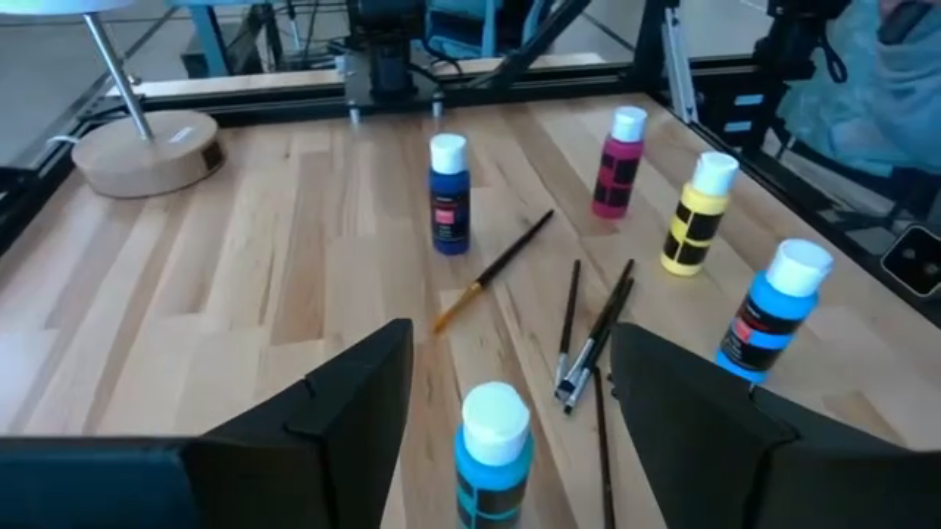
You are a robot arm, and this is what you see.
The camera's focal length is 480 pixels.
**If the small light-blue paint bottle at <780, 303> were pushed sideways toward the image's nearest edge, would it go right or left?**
right

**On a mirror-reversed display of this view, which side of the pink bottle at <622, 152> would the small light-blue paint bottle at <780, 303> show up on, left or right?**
left

